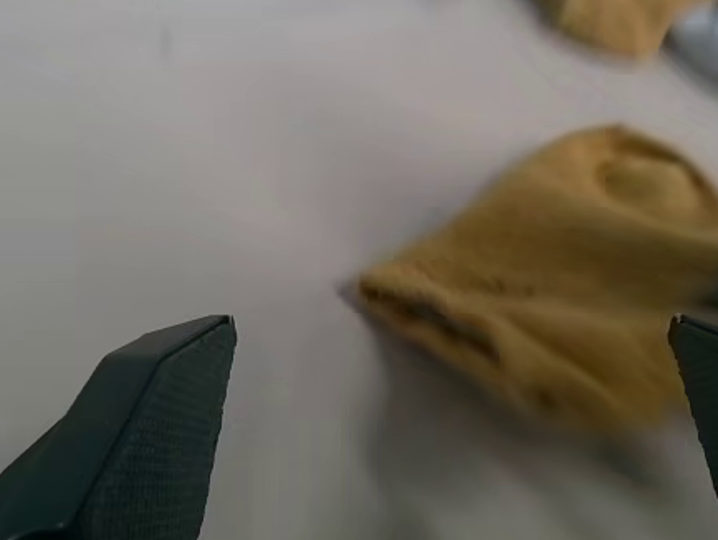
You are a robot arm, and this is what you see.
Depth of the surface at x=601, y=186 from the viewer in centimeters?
21.0 cm.
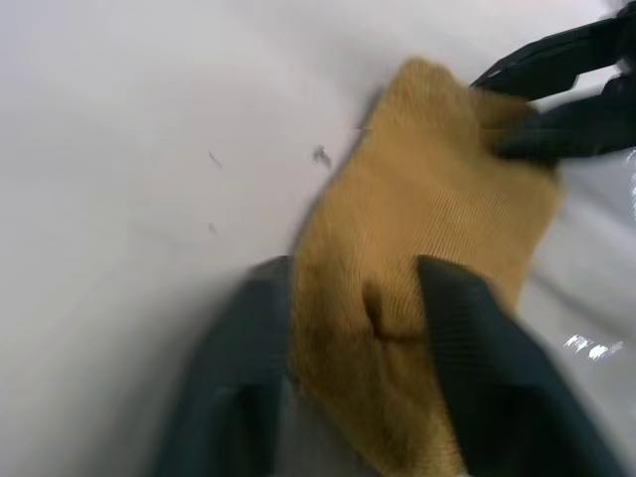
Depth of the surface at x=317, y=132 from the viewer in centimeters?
14.2 cm.
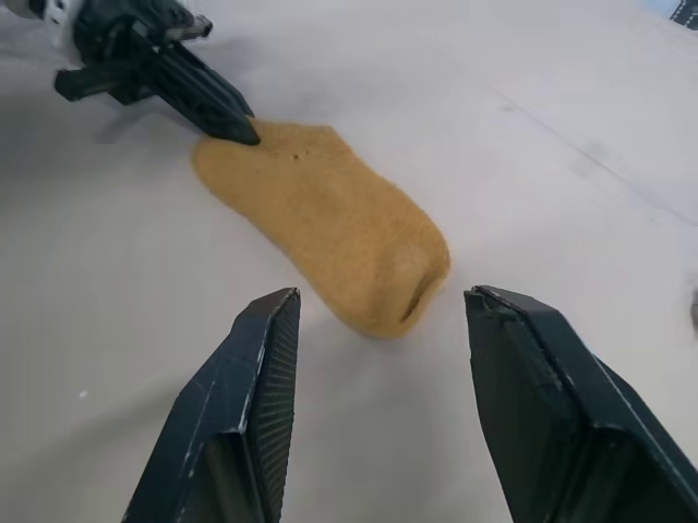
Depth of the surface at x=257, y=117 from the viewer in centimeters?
28.1 cm.
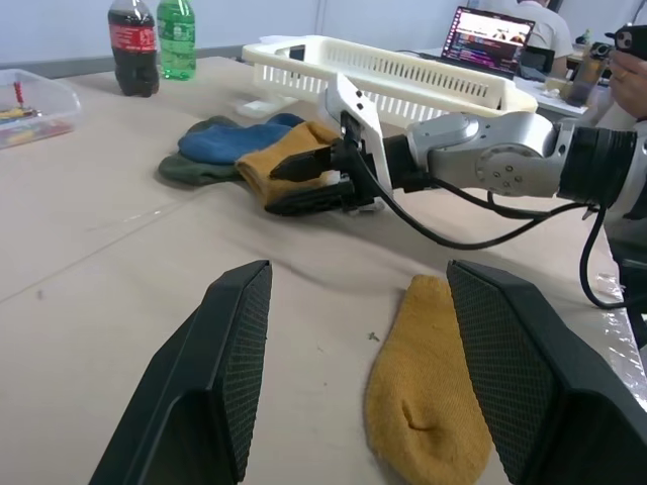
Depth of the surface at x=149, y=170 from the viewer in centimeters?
40.7 cm.
